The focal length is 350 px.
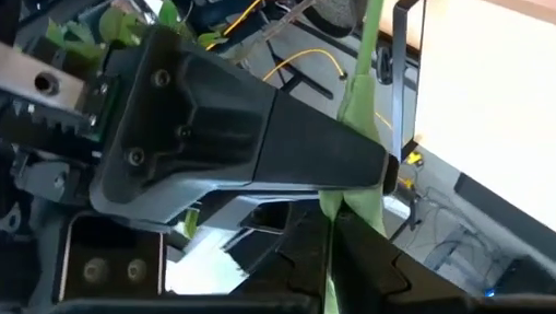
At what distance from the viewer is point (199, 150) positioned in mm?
103

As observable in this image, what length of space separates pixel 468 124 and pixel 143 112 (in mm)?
282

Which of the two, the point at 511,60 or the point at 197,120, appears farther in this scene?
the point at 511,60

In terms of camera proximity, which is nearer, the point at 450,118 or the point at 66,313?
the point at 66,313

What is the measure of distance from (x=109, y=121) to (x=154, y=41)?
26mm

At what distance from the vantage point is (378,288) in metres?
0.06

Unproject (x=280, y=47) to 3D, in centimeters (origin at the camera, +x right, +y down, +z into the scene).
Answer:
(2.0, -90.4, 294.7)

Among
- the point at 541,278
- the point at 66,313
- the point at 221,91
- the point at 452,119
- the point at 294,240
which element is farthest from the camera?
the point at 541,278

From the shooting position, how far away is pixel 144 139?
0.10 m

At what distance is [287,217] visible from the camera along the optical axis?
0.618 ft

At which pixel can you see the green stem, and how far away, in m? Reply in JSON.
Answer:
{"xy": [363, 106], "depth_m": 0.090}

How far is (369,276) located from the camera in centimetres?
6.5

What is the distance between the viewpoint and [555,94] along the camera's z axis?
211 mm

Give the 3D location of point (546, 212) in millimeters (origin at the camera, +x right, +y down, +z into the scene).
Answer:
(233, 48, 292)

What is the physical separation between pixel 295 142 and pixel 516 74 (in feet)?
0.67

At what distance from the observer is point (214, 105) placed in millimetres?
103

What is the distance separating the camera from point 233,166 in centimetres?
9.7
